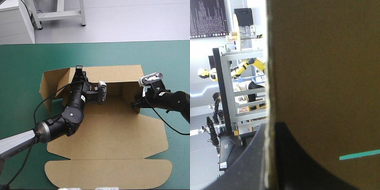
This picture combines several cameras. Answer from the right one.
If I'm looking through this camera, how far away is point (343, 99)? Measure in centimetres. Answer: It's 14.2 centimetres away.
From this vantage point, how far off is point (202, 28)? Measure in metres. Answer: I'd estimate 4.035 metres.
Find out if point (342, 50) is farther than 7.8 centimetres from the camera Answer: yes
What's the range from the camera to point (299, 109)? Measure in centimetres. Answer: Point (299, 109) sits about 14.0 centimetres away.
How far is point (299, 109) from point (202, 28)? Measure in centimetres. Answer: My estimate is 452.0 centimetres.
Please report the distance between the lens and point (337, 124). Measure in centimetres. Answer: Maybe 14.5 centimetres.
